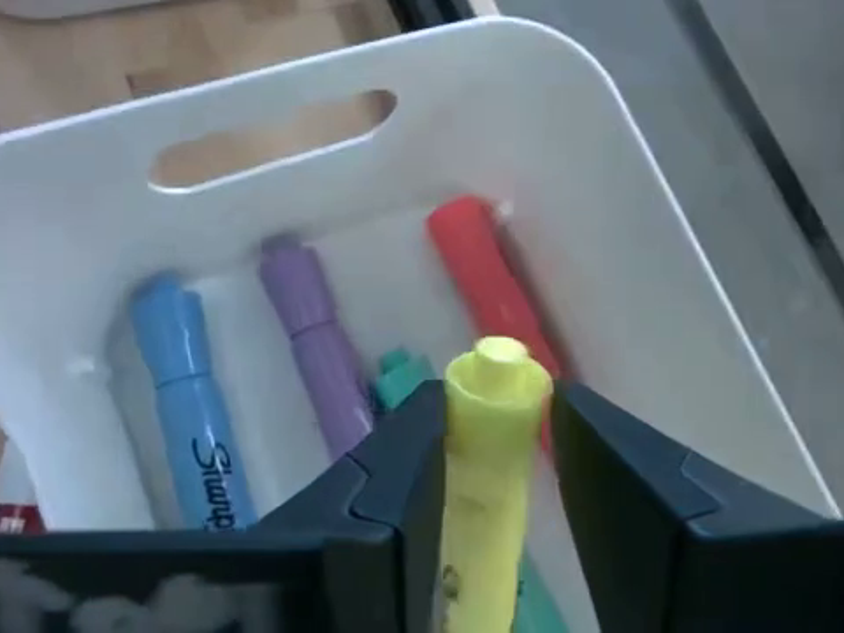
[INFO] the white bin near [37, 227] z-depth (inches): 4
[INFO] end effector lateral offset to the purple marker near [291, 273] (inches): 2 to the left
[INFO] the blue cap near [166, 310] L/R of the fingertips: left
[INFO] side shift to align with the white bin near [37, 227] (inches): 4 to the left
[INFO] camera-to-blue cap near [166, 310] distance (inches): 6
